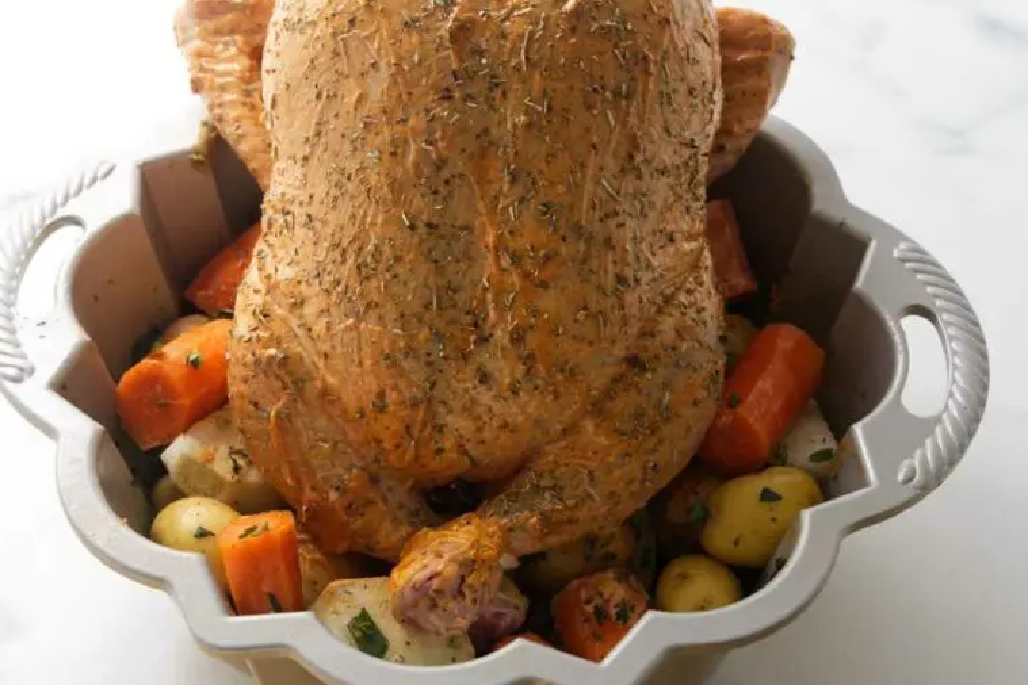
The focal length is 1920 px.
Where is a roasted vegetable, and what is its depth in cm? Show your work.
Pixel: (382, 627)
Edges: (320, 597), (470, 659)
Apparent span = √((470 - 320)² + (659 - 597)²) = 162 px
True span ≈ 4.7 cm
Distance = focal length × true span / apparent span = 1920 × 4.7 / 162 = 55.7 cm
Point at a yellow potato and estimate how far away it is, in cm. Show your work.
Pixel: (756, 513)
Edges: (706, 553), (807, 474)
Apparent span = √((807 - 706)² + (553 - 474)²) = 128 px
True span ≈ 4.0 cm
Distance = focal length × true span / apparent span = 1920 × 4.0 / 128 = 60.0 cm
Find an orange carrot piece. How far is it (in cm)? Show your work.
Pixel: (763, 398)
Edges: (717, 473), (803, 332)
Apparent span = √((803 - 717)² + (473 - 332)²) = 165 px
True span ≈ 5.3 cm
Distance = focal length × true span / apparent span = 1920 × 5.3 / 165 = 61.7 cm
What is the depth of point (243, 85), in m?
0.64
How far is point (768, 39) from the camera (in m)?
0.62
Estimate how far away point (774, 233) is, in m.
0.67
